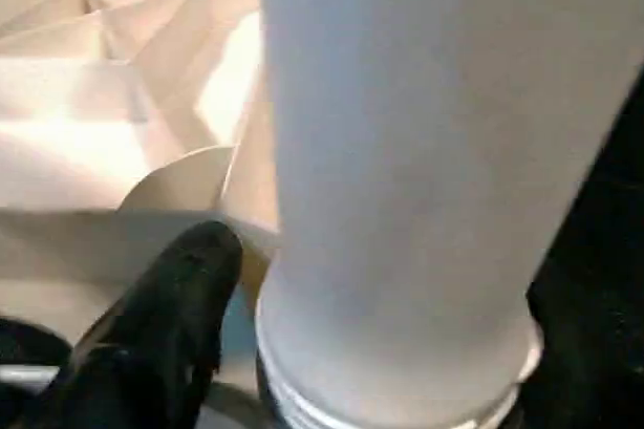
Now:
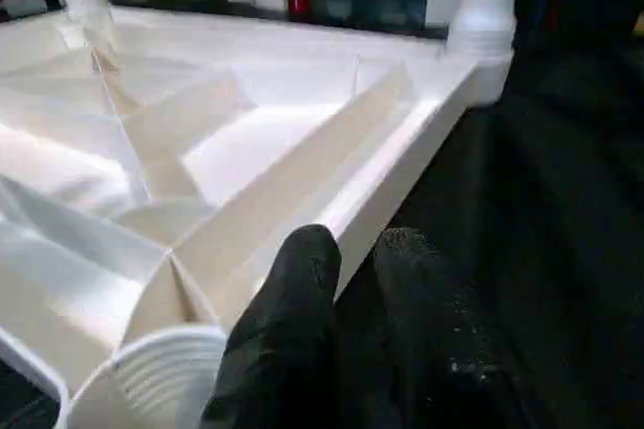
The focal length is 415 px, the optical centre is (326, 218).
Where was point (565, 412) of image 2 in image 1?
out of view
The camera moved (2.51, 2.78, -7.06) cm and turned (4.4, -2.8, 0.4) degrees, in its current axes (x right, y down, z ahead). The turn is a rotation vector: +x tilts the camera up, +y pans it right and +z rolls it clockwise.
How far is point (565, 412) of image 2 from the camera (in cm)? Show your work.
Same point in image 1: out of view, so can't triangulate
Estimated depth ≈ 14.8 cm
